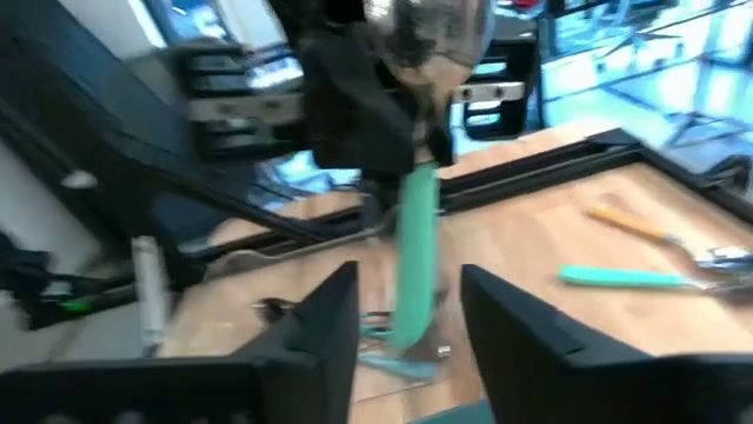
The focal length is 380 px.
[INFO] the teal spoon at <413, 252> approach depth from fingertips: 45 millimetres
